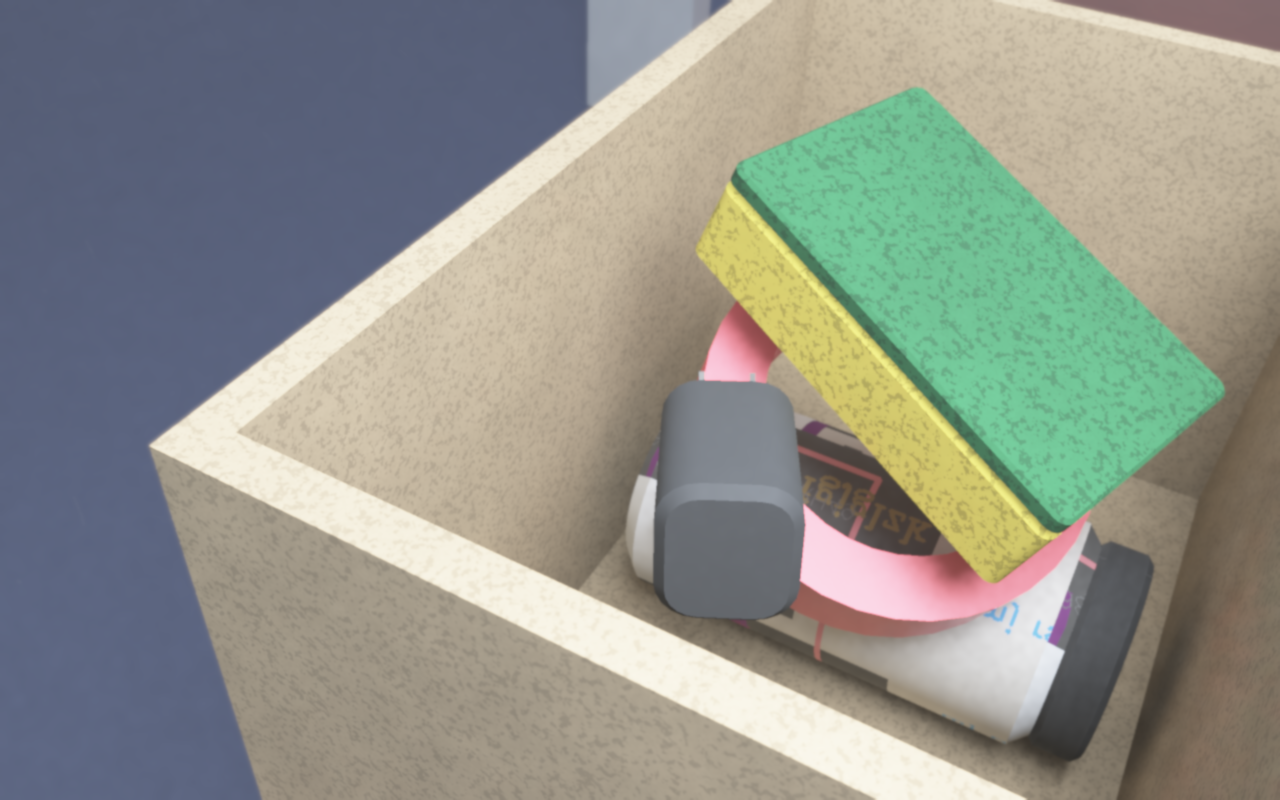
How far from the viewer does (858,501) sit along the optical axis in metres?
0.35

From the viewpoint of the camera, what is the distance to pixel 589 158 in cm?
30.2

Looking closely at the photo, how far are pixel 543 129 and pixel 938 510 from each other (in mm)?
1921

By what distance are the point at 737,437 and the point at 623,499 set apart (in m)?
0.16

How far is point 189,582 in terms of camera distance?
1.30 meters

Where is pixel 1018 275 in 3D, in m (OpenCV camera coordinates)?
(0.092, -0.030, 0.288)

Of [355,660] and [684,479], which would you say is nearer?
[355,660]

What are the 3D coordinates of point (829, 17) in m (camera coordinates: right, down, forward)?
(0.066, -0.134, 0.414)

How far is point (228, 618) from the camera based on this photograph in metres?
0.24

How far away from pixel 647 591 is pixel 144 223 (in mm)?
1661

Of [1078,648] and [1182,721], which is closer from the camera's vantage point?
[1182,721]

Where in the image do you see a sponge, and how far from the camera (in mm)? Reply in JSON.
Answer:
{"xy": [953, 324], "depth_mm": 273}

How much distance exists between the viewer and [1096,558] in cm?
33.8

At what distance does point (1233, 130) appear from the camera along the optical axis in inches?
14.54

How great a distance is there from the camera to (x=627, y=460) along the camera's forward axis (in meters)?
0.41

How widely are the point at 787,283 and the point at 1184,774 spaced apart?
0.458 ft

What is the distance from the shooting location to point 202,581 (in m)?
0.23

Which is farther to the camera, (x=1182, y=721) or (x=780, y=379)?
(x=780, y=379)
